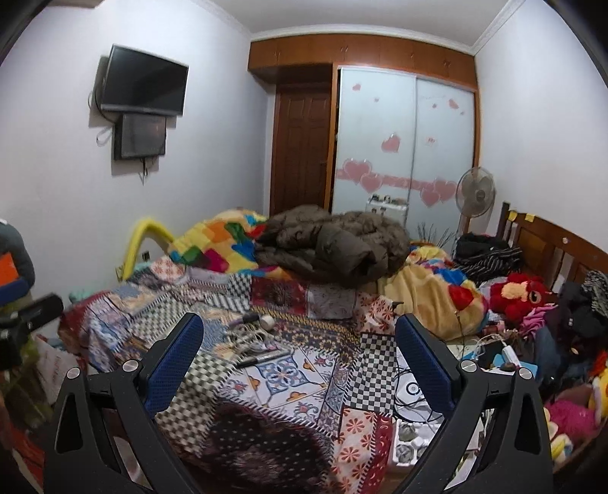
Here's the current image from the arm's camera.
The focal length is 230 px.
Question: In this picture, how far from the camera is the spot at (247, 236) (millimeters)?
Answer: The depth is 1134 millimeters.

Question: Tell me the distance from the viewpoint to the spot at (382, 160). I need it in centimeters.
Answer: The camera is 205.2 centimeters from the spot at (382, 160).

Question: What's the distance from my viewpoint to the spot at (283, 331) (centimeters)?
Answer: Somewhere near 58.6 centimeters.

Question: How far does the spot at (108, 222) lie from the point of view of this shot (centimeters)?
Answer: Its depth is about 107.8 centimeters.

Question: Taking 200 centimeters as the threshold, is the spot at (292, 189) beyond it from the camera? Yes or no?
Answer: yes

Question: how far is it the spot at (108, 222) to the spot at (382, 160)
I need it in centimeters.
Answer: They're about 232.1 centimeters apart.

